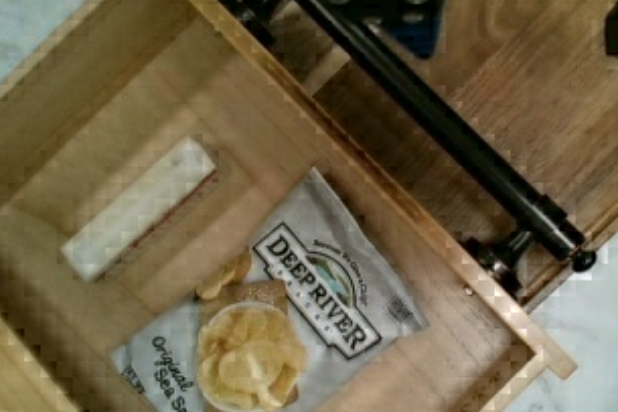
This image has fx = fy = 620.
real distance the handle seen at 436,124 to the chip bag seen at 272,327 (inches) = 6.5
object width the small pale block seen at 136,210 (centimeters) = 3.0
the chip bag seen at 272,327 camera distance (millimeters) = 398
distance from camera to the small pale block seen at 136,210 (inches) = 16.5
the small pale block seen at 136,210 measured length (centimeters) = 11.7
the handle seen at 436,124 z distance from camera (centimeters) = 38.3
